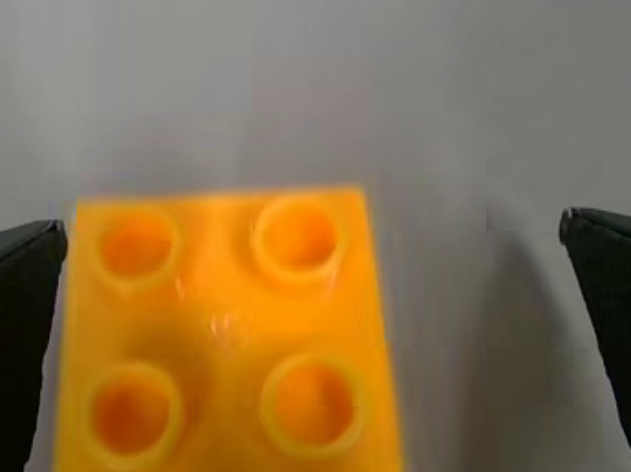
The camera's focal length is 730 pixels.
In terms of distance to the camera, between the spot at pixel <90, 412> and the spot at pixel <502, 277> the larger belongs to the spot at pixel <502, 277>.
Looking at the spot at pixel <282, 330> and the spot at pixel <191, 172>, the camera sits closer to the spot at pixel <282, 330>.
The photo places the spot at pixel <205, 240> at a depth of 88 mm.
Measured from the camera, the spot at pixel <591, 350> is 110 mm away.
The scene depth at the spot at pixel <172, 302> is 84 mm.
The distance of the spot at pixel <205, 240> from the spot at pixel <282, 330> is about 15 mm.
